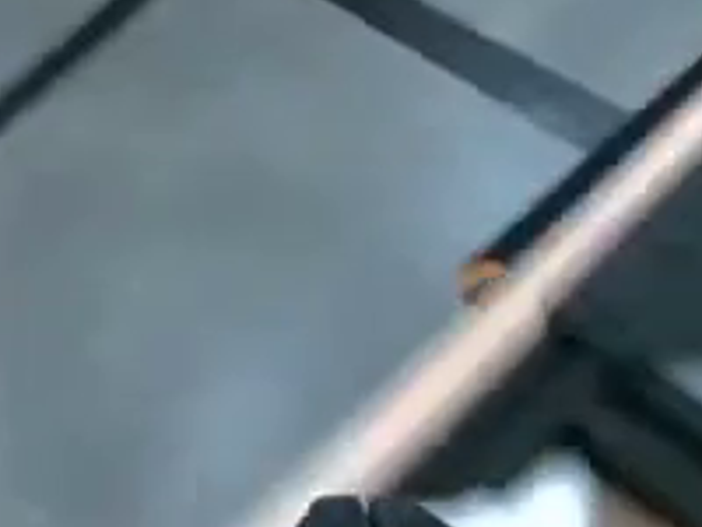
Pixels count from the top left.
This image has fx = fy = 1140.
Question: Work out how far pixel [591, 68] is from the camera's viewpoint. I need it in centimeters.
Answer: Depth: 144.8 centimeters.

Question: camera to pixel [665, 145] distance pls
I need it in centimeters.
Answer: Pixel [665, 145] sits about 27.8 centimeters away.

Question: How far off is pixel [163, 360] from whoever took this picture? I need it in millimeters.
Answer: Somewhere near 1370 millimeters.

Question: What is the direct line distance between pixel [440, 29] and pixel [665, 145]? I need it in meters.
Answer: About 1.306 meters apart.

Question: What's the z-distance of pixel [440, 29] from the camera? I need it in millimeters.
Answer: That's 1554 millimeters.

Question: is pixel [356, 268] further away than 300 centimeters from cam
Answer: no

